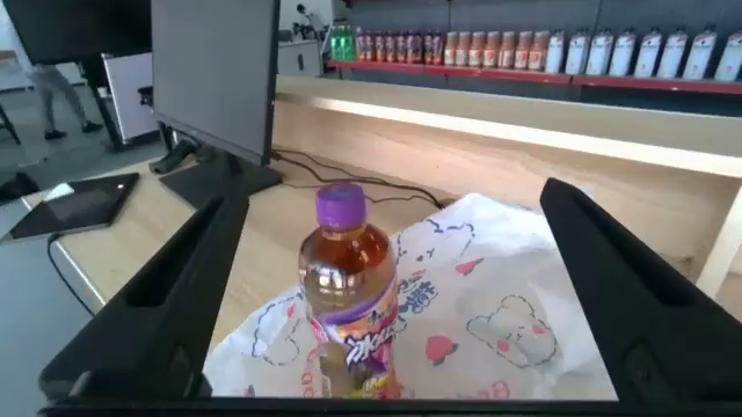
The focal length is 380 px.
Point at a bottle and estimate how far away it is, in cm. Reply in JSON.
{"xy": [346, 255], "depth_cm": 23.1}
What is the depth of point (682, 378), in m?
0.067
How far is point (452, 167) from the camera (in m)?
0.591
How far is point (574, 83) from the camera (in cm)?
173.9
